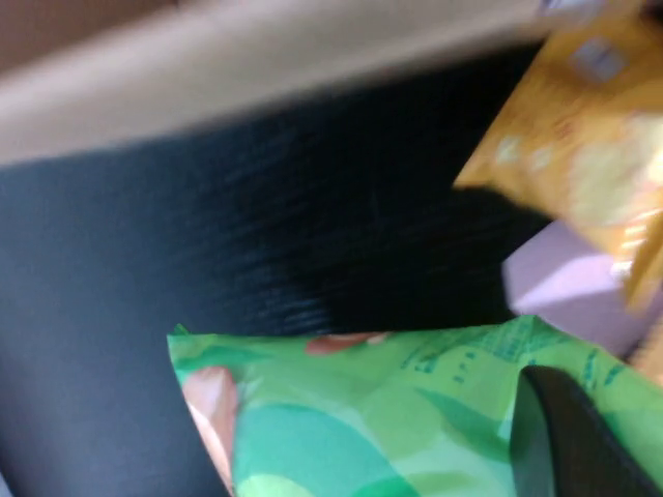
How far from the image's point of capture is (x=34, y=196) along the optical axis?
11.52 inches

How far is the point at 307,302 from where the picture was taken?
26.5cm

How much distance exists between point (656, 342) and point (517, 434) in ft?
0.396

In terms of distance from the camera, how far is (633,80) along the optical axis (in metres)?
0.178

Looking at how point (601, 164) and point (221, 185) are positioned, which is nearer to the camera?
point (601, 164)

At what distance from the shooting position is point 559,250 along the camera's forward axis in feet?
0.724

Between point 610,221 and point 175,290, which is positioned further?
point 175,290

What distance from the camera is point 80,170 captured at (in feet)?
0.922

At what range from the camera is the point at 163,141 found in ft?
0.866

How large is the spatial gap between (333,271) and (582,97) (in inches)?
4.52

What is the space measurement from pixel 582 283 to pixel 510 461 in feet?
0.389

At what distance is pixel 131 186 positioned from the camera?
275mm

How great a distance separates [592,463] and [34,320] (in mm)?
295

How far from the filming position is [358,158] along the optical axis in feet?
0.790

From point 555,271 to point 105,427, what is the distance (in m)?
0.230

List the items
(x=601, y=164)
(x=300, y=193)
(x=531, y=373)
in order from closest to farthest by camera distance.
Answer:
(x=531, y=373) → (x=601, y=164) → (x=300, y=193)

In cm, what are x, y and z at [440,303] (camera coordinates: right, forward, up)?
(4.5, 24.7, -1.9)

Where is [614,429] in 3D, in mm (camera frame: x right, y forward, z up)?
(44, 97, -26)

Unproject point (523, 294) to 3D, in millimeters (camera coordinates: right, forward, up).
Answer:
(72, 231, -14)

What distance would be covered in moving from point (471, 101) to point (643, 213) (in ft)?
0.241

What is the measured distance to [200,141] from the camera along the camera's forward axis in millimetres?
259

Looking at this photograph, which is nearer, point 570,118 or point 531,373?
point 531,373

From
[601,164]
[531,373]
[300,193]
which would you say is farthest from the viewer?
[300,193]
